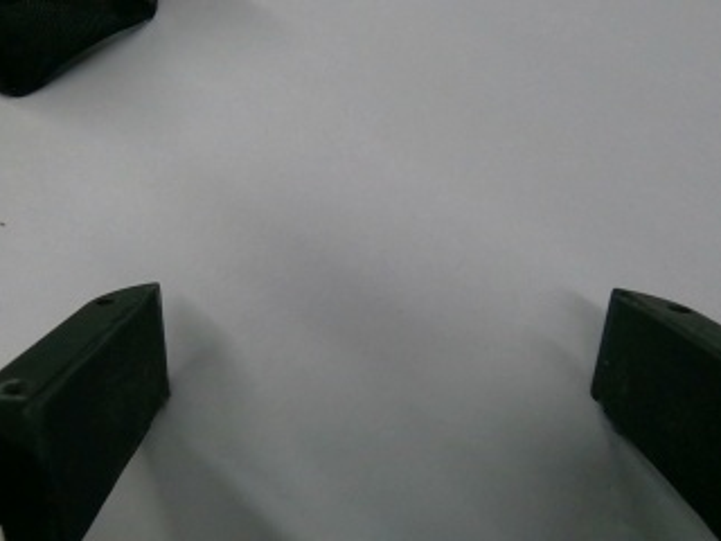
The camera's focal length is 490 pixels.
Which one is closer up, point (638,483) or the pouch located at (23,39)? Answer in a sentence.
Answer:
Pretty sure it's point (638,483).
Point (411,479) or point (485,179): which one is farther away from the camera? Answer in a sentence.
Answer:
Point (485,179) is more distant.
does point (46,294) sit closer to the lens than point (185,147) does
Answer:
yes
